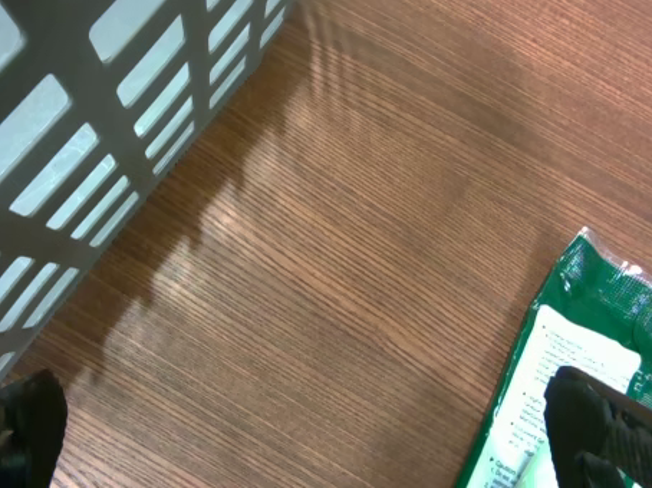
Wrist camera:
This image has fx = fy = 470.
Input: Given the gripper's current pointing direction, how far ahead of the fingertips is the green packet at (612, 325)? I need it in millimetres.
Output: Approximately 117 mm
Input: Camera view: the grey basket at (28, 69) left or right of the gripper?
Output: Left
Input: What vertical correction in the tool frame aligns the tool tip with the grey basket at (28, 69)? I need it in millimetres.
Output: Up 61 mm
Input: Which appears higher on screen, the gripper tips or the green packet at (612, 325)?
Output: The green packet at (612, 325)
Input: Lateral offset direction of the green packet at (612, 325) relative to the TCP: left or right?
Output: Right
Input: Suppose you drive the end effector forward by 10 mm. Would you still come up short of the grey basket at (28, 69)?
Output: Yes
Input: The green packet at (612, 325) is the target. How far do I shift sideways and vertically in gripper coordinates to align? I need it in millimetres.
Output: Right 152 mm, down 72 mm
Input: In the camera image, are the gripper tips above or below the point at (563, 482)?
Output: Above
